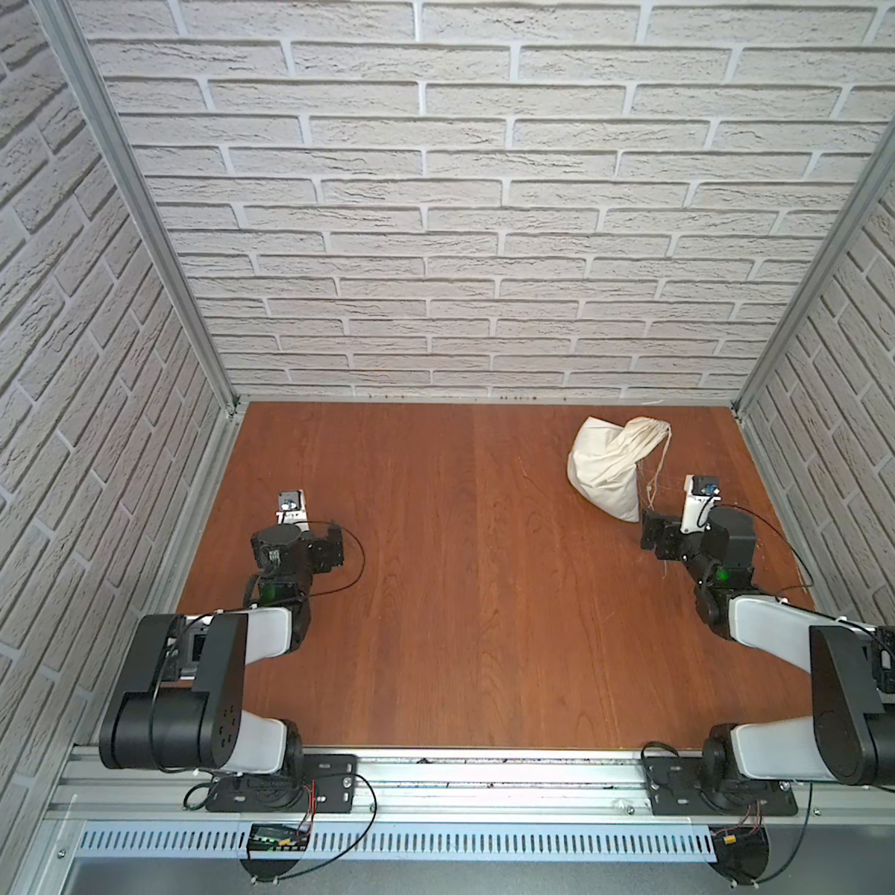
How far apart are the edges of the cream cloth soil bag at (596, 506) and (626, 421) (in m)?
0.163
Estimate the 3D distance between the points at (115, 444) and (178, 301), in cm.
32.6
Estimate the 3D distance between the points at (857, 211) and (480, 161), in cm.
62.9
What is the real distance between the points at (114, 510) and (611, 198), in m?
0.961
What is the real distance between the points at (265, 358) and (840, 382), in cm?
112.6
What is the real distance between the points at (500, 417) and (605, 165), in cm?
53.0
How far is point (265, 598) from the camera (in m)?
0.732
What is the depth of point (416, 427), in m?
1.190
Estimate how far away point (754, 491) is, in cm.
108.9
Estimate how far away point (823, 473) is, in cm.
100.2
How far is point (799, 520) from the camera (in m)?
1.074
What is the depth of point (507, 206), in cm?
92.1
